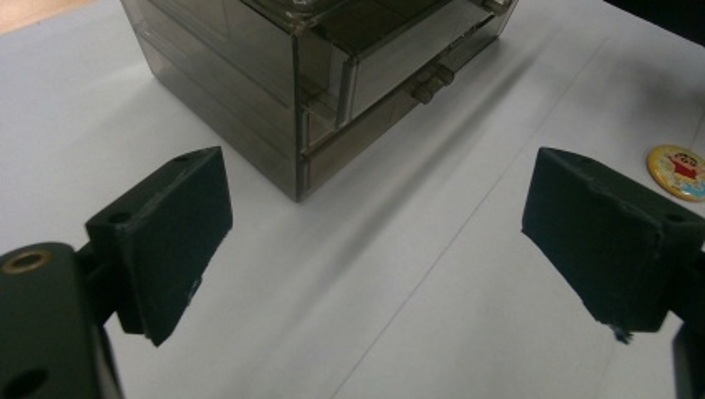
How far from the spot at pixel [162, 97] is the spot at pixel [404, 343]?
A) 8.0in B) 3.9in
A

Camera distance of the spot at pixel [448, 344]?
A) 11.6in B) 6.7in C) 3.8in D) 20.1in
B

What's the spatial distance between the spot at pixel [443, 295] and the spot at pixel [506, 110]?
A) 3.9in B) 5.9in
B

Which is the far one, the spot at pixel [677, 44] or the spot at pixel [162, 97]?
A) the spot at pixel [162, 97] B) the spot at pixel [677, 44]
B

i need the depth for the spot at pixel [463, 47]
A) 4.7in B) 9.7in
B

